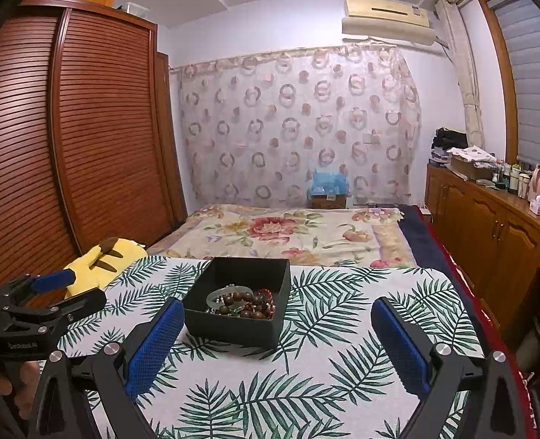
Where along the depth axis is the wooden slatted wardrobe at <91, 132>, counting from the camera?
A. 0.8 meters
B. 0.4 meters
A.
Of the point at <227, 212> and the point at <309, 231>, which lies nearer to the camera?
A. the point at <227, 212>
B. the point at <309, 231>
B.
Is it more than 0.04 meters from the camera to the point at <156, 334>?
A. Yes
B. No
A.
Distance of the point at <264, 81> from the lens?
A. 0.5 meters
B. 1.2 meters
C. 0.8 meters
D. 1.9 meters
D.
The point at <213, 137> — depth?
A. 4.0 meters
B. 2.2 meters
B.
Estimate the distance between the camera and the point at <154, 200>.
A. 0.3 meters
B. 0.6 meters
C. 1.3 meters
C.
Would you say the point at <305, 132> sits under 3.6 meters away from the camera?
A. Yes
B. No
A.
